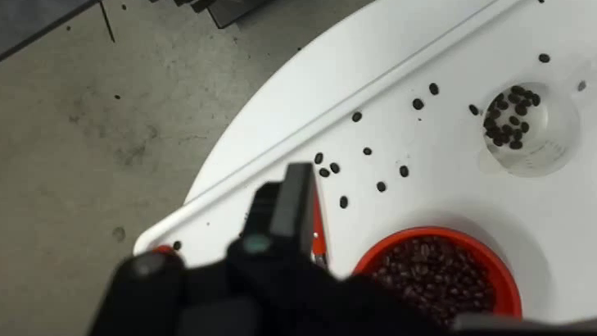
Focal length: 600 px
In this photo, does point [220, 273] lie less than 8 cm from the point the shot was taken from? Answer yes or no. No.
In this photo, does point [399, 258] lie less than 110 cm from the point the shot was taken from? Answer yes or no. Yes.
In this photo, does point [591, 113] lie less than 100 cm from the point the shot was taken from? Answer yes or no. Yes.
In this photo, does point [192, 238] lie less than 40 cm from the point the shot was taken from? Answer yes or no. No.
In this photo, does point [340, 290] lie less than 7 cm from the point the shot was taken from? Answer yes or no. No.
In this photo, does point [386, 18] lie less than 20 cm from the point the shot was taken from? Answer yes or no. No.
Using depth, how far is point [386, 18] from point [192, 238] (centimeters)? About 30.3 cm.
